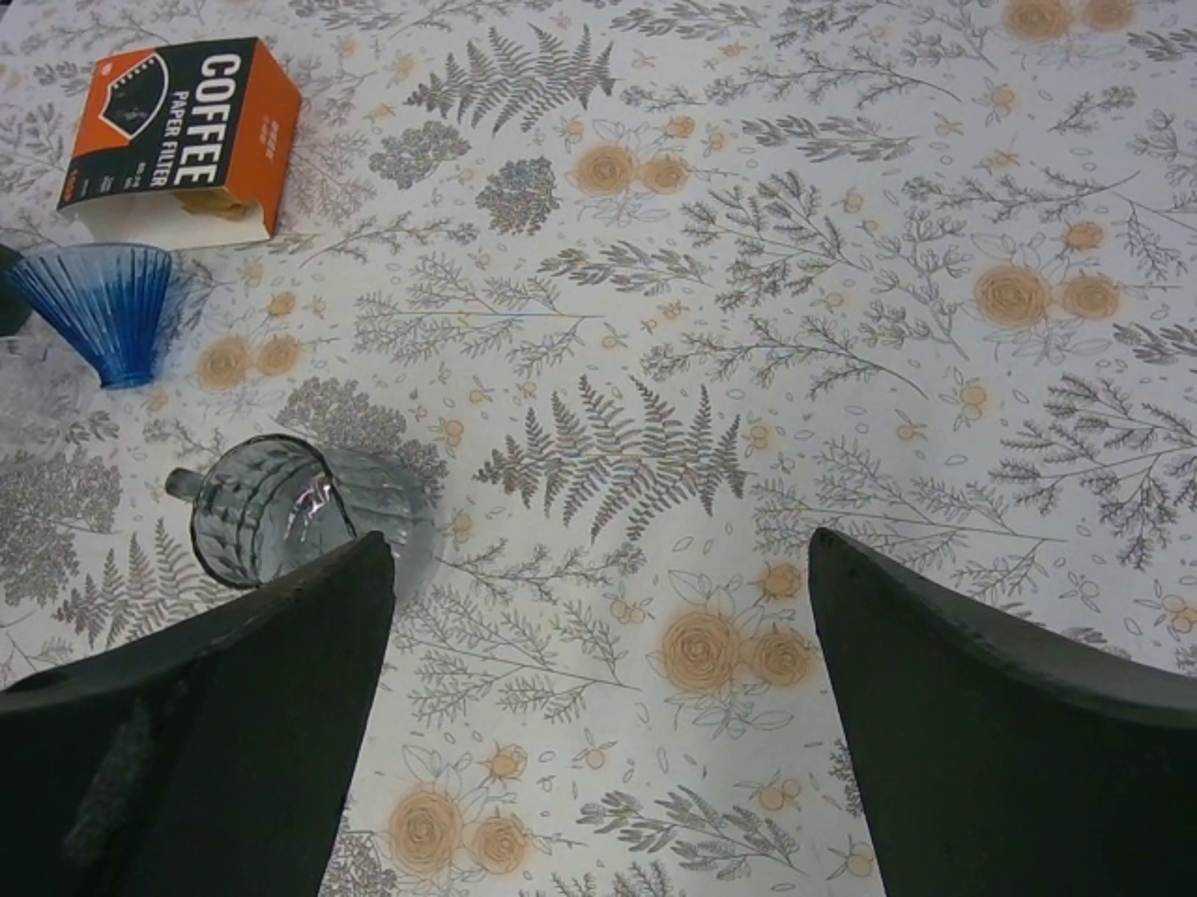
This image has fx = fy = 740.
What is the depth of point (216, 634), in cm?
9.0
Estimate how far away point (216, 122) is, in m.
0.48
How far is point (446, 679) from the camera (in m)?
0.40
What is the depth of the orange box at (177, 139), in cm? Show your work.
Physical size: about 13.6 cm
Edges: (83, 120), (286, 161)
Apparent size = sqrt((286 - 83)^2 + (161 - 120)^2) = 207 px
Distance = focal length * physical size / apparent size = 740 * 13.6 / 207 = 48.6 cm
